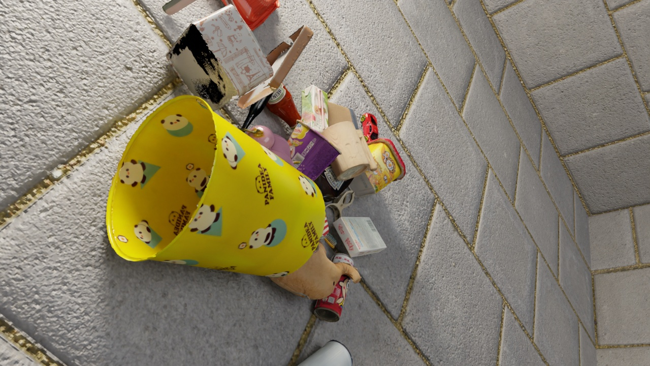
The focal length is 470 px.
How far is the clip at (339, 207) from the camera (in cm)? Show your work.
Endpoints: (352, 190), (333, 224)
Real size ≈ 8.7 cm
Size in the image = √((352 - 333)² + (224 - 190)²) = 39 px
Distance from the camera = focal length × real size / size in the image = 470 × 8.7 / 39 = 104.8 cm
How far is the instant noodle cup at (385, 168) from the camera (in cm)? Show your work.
Endpoints: (349, 186), (400, 156)
Real size ≈ 14.4 cm
Size in the image = √((400 - 349)² + (186 - 156)²) = 59 px
Distance from the camera = focal length × real size / size in the image = 470 × 14.4 / 59 = 114.7 cm
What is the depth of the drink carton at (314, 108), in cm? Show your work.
Endpoints: (314, 85), (314, 130)
Real size ≈ 10.2 cm
Size in the image = 130 - 85 = 45 px
Distance from the camera = focal length × real size / size in the image = 470 × 10.2 / 45 = 106.5 cm
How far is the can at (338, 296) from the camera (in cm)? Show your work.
Endpoints: (348, 255), (323, 320)
Real size ≈ 14.2 cm
Size in the image = √((348 - 323)² + (320 - 255)²) = 70 px
Distance from the camera = focal length × real size / size in the image = 470 × 14.2 / 70 = 95.3 cm
